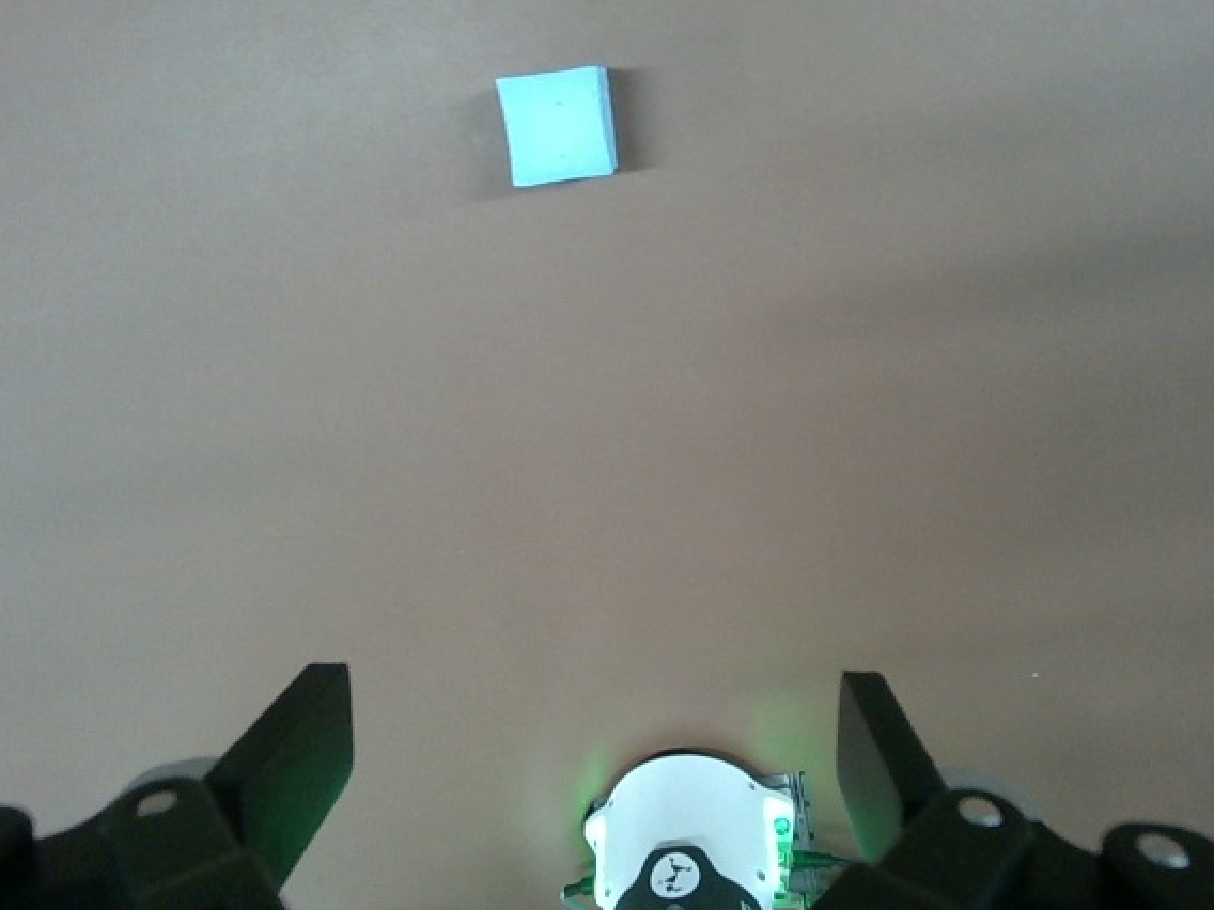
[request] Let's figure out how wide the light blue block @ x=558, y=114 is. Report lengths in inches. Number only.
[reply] 2.4
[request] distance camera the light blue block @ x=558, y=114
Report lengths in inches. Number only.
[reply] 18.7
